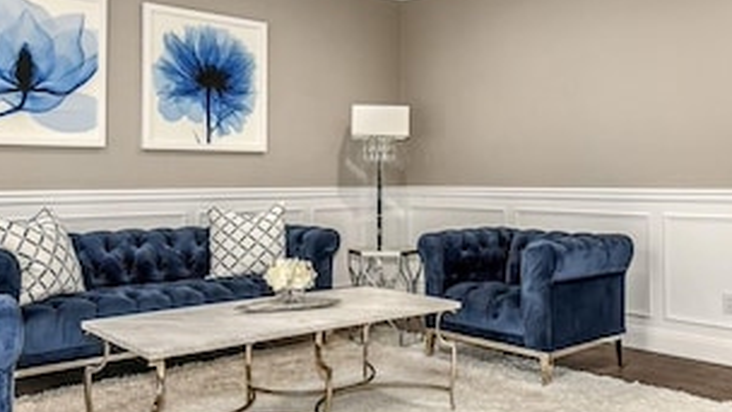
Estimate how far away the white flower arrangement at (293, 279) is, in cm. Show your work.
Edges: (263, 277), (316, 277)
True size ≈ 22.9 cm
Size in the image = 316 - 263 = 53 px
Focal length ≈ 740 px
Depth = focal length × true size / size in the image = 740 × 22.9 / 53 = 319.7 cm
